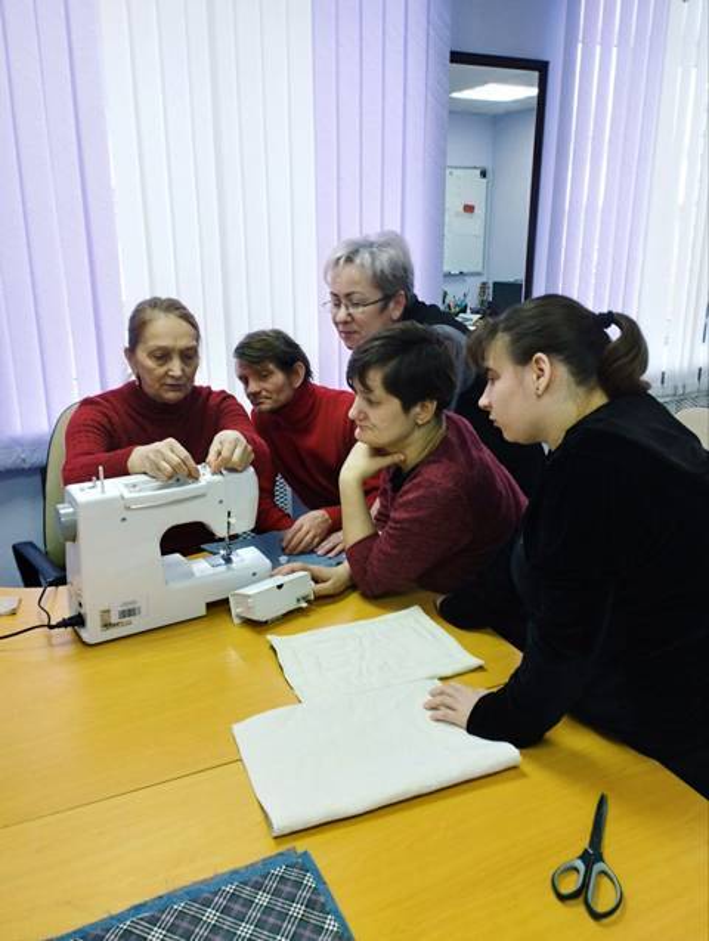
In this image, the depth of the older woman in red sweater @ (169, 418) is roughly eight feet.
From the viewpoint of this photo, the woman in maroon sweater @ (415, 474) is six feet away.
The depth of the scissors is four feet.
Measured from the camera, the closer of the folded white fabric @ (356, 754) and point (312, 146) is the folded white fabric @ (356, 754).
In camera coordinates, point (499, 538) has a depth of six feet.
distance from the woman in maroon sweater @ (415, 474) to the scissors @ (590, 870) is roughly three feet
Seen from the camera, point (708, 547) lies at a depth of five feet.
Point (209, 600) is at a depth of six feet.
